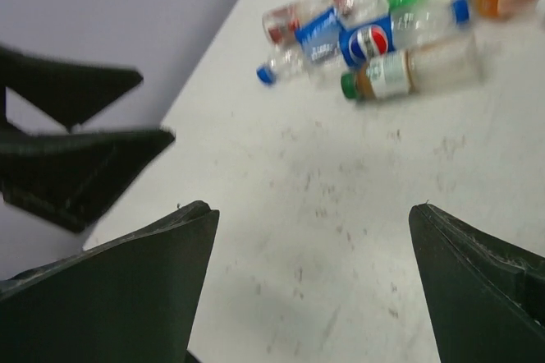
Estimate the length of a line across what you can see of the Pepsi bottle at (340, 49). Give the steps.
True size: about 32.9 cm
Opposite edges: (259, 67), (468, 22)
Size in the image = sqrt((468 - 259)^2 + (67 - 22)^2) = 214 px
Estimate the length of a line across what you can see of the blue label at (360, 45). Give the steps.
True size: about 7.0 cm
Opposite edges: (342, 53), (391, 33)
Size in the image = sqrt((391 - 342)^2 + (53 - 33)^2) = 53 px
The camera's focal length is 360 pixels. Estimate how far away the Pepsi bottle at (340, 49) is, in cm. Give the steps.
Distance from the camera = focal length * true size / size in the image = 360 * 32.9 / 214 = 55.3 cm
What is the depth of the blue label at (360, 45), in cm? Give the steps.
Distance from the camera = focal length * true size / size in the image = 360 * 7.0 / 53 = 47.5 cm
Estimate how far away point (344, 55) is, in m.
0.498
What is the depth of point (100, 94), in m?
0.291
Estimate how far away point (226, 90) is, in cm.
67.8
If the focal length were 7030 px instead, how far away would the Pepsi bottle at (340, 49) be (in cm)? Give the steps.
Distance from the camera = focal length * true size / size in the image = 7030 * 32.9 / 214 = 1080.8 cm
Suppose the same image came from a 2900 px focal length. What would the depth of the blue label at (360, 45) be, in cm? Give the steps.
Distance from the camera = focal length * true size / size in the image = 2900 * 7.0 / 53 = 383.0 cm
